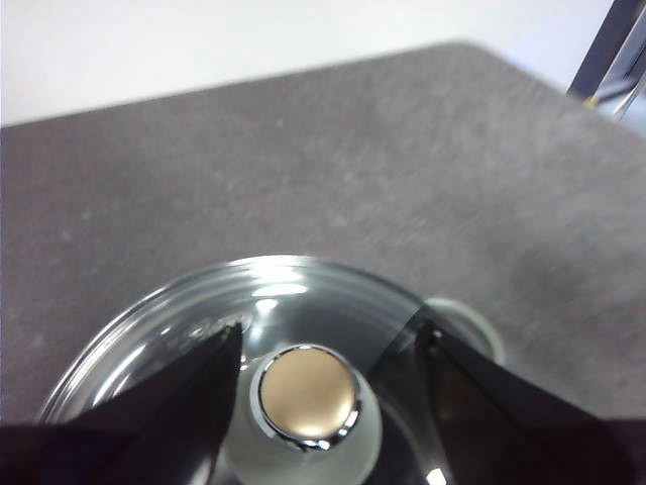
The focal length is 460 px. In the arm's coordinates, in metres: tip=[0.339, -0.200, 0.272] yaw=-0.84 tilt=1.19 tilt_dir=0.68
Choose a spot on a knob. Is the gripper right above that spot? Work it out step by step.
Knob: pixel (308, 397)
Where the gripper would land: (311, 437)
Gap right in the picture ≈ -0.002 m
Gap up in the picture ≈ 0.015 m
Picture right, in the arm's axes = (cos(yaw), sin(yaw)) = (cos(-0.84), sin(-0.84)) = (0.667, -0.745)
Picture up, in the arm's axes = (-sin(yaw), cos(yaw)) = (0.745, 0.667)
Move = gap right · picture right + gap up · picture up = -0.002 · (0.667, -0.745) + 0.015 · (0.745, 0.667) = (0.010, 0.011) m
New position = tip + move = (0.339, -0.200) + (0.010, 0.011) = (0.349, -0.189) m
Distance to move = √(0.010² + 0.011²) = 0.015 m
Lined up (within 0.02 m)? 0.015 < 0.02, so yes
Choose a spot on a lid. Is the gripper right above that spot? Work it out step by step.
Lid: pixel (183, 323)
Where the gripper would land: (311, 437)
Gap right in the picture ≈ -0.074 m
Gap up in the picture ≈ 0.089 m
Picture right, in the arm's axes = (cos(yaw), sin(yaw)) = (cos(-0.84), sin(-0.84)) = (0.667, -0.745)
Picture up, in the arm's axes = (-sin(yaw), cos(yaw)) = (0.745, 0.667)
Move = gap right · picture right + gap up · picture up = -0.074 · (0.667, -0.745) + 0.089 · (0.745, 0.667) = (0.017, 0.114) m
New position = tip + move = (0.339, -0.200) + (0.017, 0.114) = (0.356, -0.086) m
Distance to move = √(0.017² + 0.114²) = 0.115 m
Lined up (within 0.02 m)? 0.115 ≥ 0.02, so no
